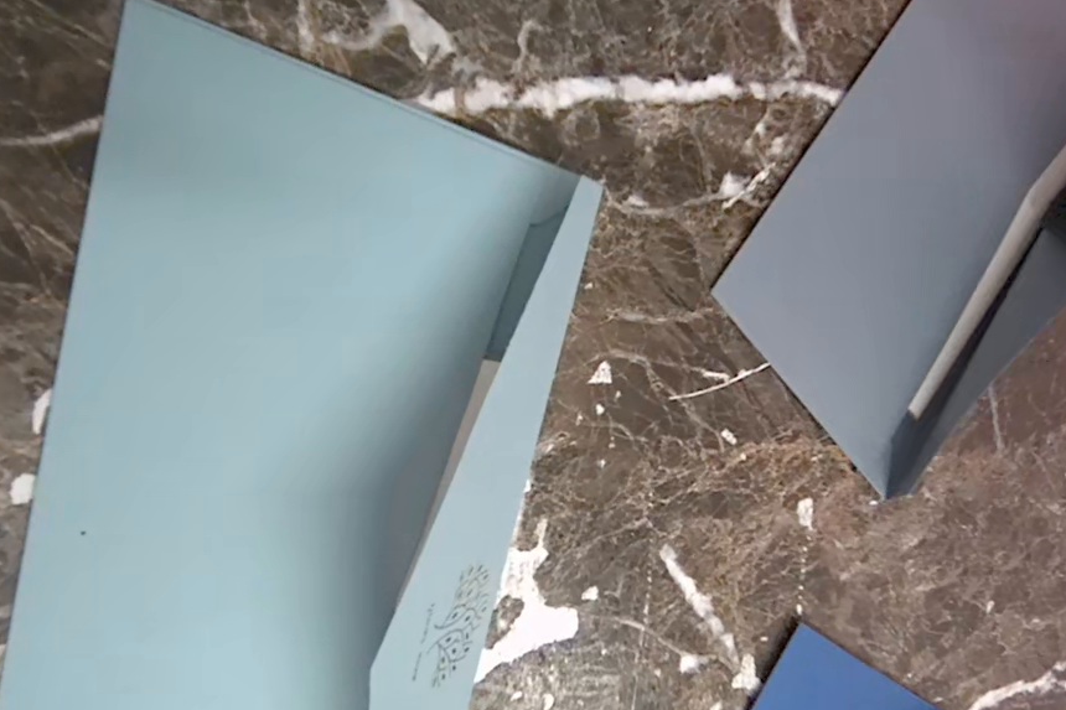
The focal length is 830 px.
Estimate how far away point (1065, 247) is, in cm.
28.5
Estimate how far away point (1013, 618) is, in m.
0.358
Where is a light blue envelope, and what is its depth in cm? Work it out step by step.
Position in the image: (326, 268)
Opposite edges: (31, 518), (494, 604)
Span in pixels = √((494 - 31)² + (604 - 518)²) = 471 px
Real span ≈ 10.5 cm
Distance = focal length · real span / span in pixels = 830 · 10.5 / 471 = 18.5 cm
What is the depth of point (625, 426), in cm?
24.0
